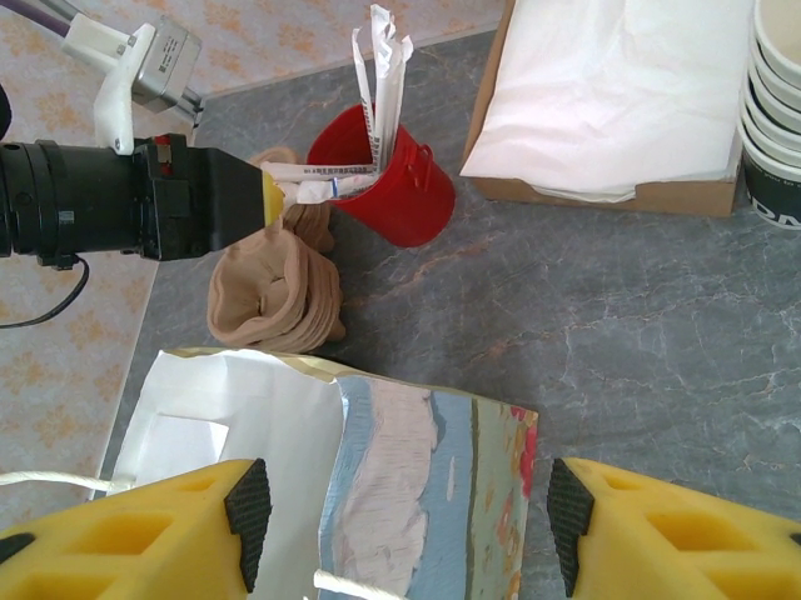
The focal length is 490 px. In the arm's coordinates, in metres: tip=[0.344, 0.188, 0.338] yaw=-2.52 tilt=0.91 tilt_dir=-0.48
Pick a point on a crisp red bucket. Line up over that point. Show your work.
Crisp red bucket: pixel (407, 206)
Going straight down, the gripper lands at: (630, 465)
Offset right in the picture ≈ -0.146 m
Offset up in the picture ≈ 0.220 m
Picture right, in the arm's axes = (cos(yaw), sin(yaw)) = (cos(-2.52), sin(-2.52)) = (-0.813, -0.582)
Picture up, in the arm's axes = (-sin(yaw), cos(yaw)) = (0.582, -0.813)
Move = offset right × picture right + offset up × picture up = -0.146 × (-0.813, -0.582) + 0.220 × (0.582, -0.813) = (0.247, -0.094) m
New position = tip + move = (0.344, 0.188) + (0.247, -0.094) = (0.591, 0.094) m
Distance to move = √(0.247² + (-0.094)²) = 0.264 m
Lined up before moving (within 0.02 m)? 0.264 ≥ 0.02, so no
